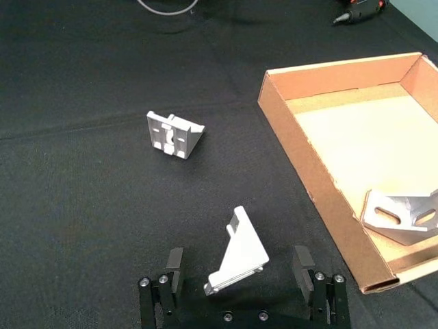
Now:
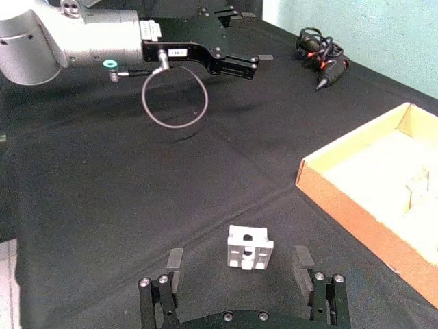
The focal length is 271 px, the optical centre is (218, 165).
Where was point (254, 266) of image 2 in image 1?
[175, 153]
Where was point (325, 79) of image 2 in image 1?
[347, 14]
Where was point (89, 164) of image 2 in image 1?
[67, 30]
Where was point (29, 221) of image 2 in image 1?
out of view
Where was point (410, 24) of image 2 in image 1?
out of view
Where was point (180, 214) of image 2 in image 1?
[131, 94]
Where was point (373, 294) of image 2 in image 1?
[278, 210]
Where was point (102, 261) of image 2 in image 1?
[44, 111]
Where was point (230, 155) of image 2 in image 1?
[206, 59]
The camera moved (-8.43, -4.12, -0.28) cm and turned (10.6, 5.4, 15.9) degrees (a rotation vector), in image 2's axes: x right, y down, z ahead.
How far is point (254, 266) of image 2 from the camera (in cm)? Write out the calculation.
Same point in image 1: (175, 153)
Lens distortion: small
With the camera's turn undone = (175, 153) rotated by (-10.6, -5.4, -15.9) degrees = (153, 219)
Shift in x = 153 − 254 = -101 px
Pixels from centre = 153 − 218 = -65 px
Depth = (focal length × move right − pixels from centre × move ahead) / shift = (271 × (-8.43) − (-65) × (-0.28)) / (-101) = (-2284.53 − 18.2) / (-101) = -2302.73 / (-101) = 22.8 cm
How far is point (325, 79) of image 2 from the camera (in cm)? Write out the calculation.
Same point in image 1: (347, 14)
Lens distortion: small
With the camera's turn undone = (347, 14) rotated by (-10.6, -5.4, -15.9) degrees = (274, 55)
Shift in x = 274 − 325 = -51 px
Pixels from centre = 274 − 218 = 56 px
Depth = (focal length × move right − pixels from centre × move ahead) / shift = (271 × (-8.43) − 56 × (-0.28)) / (-51) = (-2284.53 − (-15.68)) / (-51) = -2268.85 / (-51) = 44.5 cm
